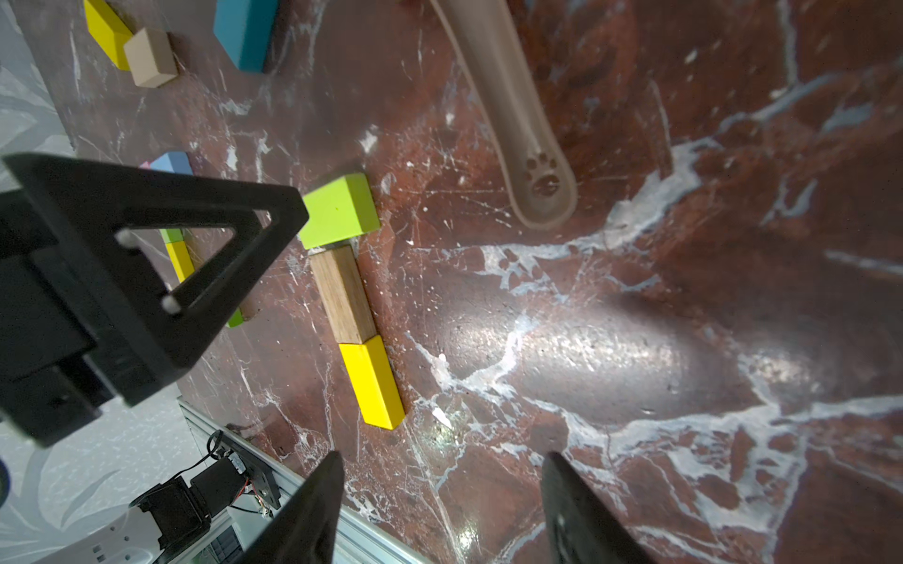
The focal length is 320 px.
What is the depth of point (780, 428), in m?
0.108
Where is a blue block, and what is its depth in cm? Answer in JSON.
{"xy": [242, 22], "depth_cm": 17.8}
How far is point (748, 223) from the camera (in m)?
0.097
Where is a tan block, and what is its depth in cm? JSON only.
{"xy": [148, 51], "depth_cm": 25.1}
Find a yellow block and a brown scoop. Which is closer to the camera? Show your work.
Yellow block: pixel (365, 357), depth: about 21.0 cm
Brown scoop: pixel (478, 22), depth: about 10.3 cm
Depths: 10.3 < 21.0
Closer to the camera: brown scoop
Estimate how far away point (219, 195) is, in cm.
11.9
